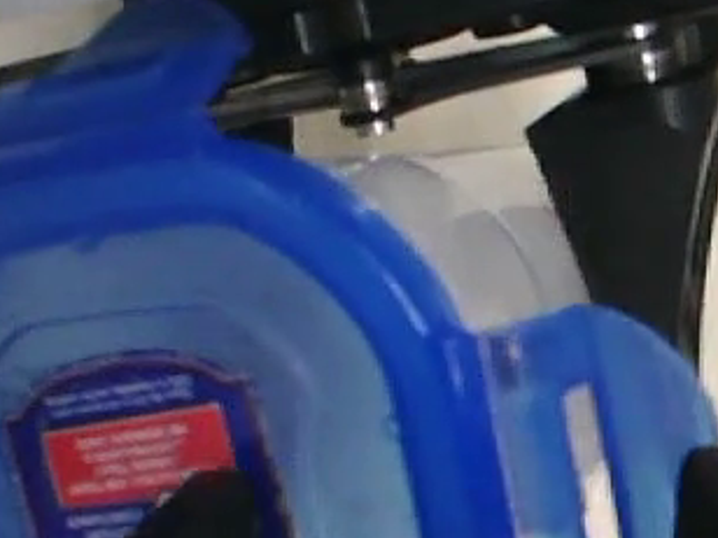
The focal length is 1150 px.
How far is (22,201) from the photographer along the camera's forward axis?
13.6cm

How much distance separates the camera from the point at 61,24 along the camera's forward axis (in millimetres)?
279

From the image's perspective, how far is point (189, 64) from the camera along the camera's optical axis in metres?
0.139

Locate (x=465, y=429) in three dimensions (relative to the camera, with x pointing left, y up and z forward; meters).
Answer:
(-0.011, -0.017, 0.121)

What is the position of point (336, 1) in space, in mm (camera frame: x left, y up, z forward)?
(3, 34, 147)

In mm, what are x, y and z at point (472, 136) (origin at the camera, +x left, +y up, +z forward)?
(-29, 35, 298)

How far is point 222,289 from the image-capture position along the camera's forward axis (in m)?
0.129

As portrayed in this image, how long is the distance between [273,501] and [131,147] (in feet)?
0.142

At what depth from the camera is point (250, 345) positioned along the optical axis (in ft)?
0.422

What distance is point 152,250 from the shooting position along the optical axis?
0.131m

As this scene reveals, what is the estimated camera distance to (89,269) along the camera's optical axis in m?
0.134

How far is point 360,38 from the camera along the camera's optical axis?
0.149m

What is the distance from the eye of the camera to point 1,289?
138mm
